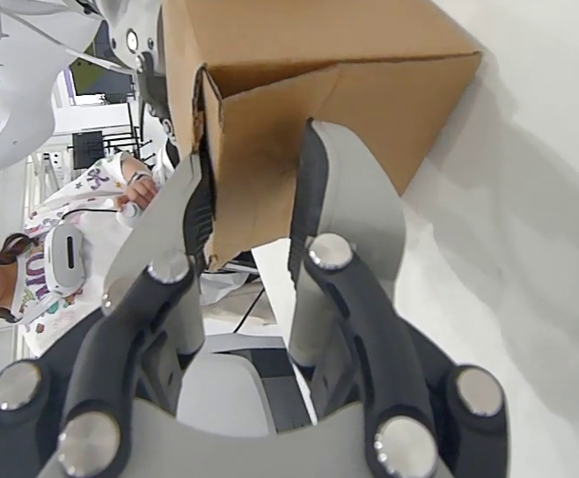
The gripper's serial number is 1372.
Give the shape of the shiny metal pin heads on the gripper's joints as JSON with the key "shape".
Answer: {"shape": "round"}
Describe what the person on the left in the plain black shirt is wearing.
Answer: The person on the left isn't in a plain black shirt but in a white top with colourful patterns.
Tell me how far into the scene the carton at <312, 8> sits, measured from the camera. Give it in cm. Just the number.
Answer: 11.2
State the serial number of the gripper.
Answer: The gripper's serial number is 1372.
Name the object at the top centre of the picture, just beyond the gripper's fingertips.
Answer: It is a cardboard box.
